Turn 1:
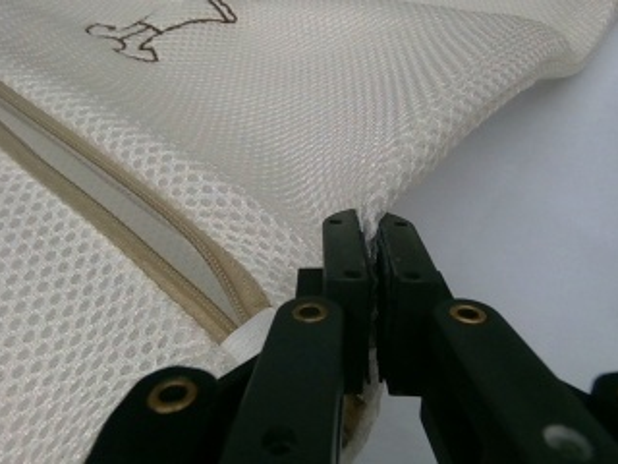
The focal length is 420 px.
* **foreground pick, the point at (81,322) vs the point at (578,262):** The point at (81,322).
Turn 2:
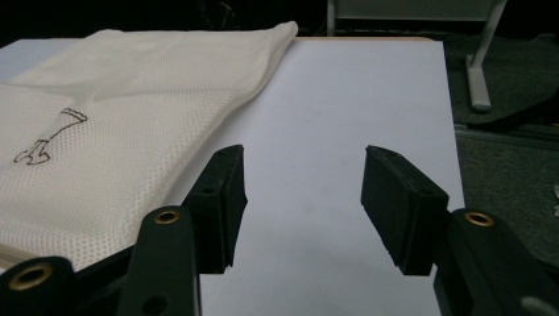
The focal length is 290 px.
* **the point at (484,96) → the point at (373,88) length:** 124.4 cm.
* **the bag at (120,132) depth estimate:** 28.4 cm.
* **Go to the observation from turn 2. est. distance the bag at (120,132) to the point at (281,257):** 20.9 cm.
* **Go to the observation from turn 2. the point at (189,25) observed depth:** 151.4 cm.
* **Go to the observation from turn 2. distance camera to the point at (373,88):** 29.8 cm.
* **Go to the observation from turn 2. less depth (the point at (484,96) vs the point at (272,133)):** The point at (272,133).
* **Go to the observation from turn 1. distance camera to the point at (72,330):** 12.4 cm.
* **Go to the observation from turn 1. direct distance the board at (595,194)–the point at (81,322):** 21.6 cm.
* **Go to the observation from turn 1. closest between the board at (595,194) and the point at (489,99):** The point at (489,99).
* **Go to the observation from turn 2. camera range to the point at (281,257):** 18.2 cm.
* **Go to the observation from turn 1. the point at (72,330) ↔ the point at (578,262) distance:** 19.1 cm.
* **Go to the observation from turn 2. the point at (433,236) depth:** 7.4 cm.
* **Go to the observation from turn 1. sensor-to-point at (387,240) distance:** 9.1 cm.
